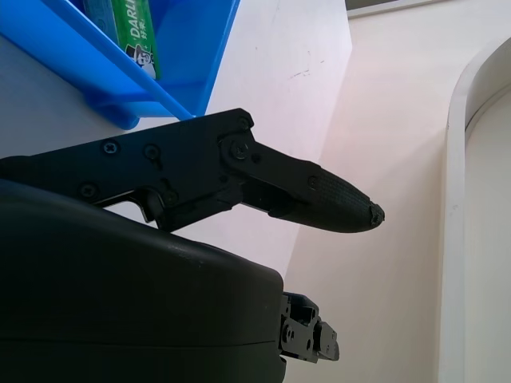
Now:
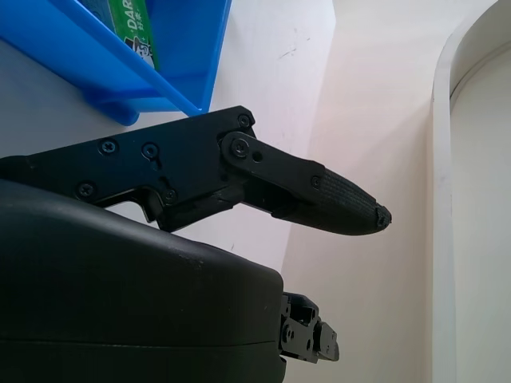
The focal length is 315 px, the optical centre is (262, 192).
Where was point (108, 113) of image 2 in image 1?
[108, 117]
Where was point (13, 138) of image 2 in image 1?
[9, 133]
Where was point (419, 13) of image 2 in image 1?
[437, 42]
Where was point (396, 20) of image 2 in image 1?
[413, 48]
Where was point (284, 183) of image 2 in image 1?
moved
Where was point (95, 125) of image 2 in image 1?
[94, 127]
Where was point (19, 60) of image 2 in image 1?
[24, 60]
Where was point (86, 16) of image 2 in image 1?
[79, 15]
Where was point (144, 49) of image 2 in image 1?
[145, 57]
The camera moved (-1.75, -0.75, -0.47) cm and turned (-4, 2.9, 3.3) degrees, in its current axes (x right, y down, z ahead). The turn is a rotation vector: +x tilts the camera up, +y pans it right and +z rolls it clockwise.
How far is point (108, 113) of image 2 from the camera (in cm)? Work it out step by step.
Match in image 1: (108, 117)
Lens distortion: small
Without the rotation = (108, 117) rotated by (4, -2.9, -3.3) degrees = (80, 101)
Shift in x = 80 - 108 = -28 px
Pixels from centre = 80 - 262 = -182 px
Depth = (focal length * move right - pixels from centre * move ahead) / shift = (315 * (-1.75) - (-182) * (-0.47)) / (-28) = (-551.25 - 85.54) / (-28) = -636.79 / (-28) = 22.7 cm
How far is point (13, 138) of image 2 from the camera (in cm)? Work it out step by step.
Match in image 1: (9, 133)
Lens distortion: small
Without the rotation = (9, 133) rotated by (4, -2.9, -3.3) degrees = (-26, 123)
Shift in x = -26 - 13 = -39 px
Pixels from centre = -26 - 262 = -288 px
Depth = (focal length * move right - pixels from centre * move ahead) / shift = (315 * (-1.75) - (-288) * (-0.47)) / (-39) = (-551.25 - 135.36) / (-39) = -686.61 / (-39) = 17.6 cm
